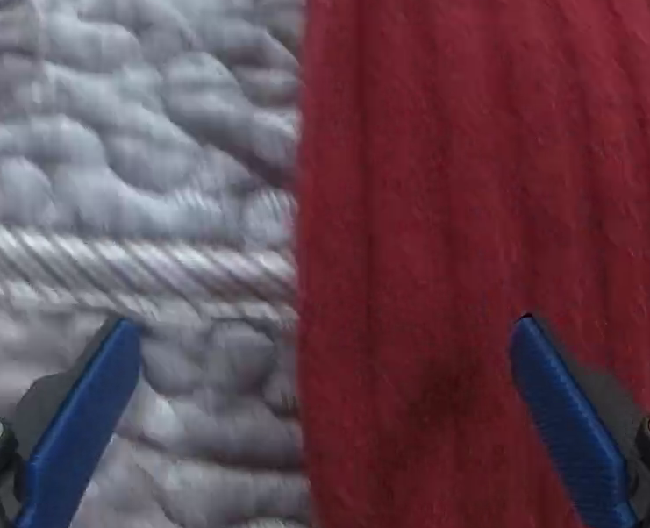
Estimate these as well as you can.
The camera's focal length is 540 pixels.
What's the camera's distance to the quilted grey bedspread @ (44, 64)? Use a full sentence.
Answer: The quilted grey bedspread @ (44, 64) lies at roughly 121 mm from the camera.
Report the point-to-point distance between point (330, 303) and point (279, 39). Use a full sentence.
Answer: The Euclidean distance from point (330, 303) to point (279, 39) measures 73 mm.
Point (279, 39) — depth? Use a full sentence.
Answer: Looking through the camera, point (279, 39) is about 139 mm away.
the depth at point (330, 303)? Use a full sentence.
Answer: Point (330, 303) has a depth from the camera of 126 mm.
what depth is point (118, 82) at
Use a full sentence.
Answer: In camera coordinates, point (118, 82) has a depth of 126 mm.
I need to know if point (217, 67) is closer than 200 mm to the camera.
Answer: Yes.
